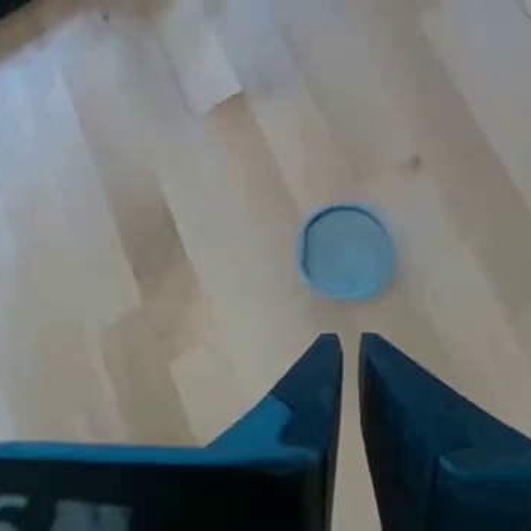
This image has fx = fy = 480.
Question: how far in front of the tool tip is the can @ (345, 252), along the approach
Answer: 23.1 cm.

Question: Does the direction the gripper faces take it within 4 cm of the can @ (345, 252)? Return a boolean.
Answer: False

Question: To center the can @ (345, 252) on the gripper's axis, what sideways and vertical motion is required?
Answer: 2.0 cm to the right / 5.0 cm down.

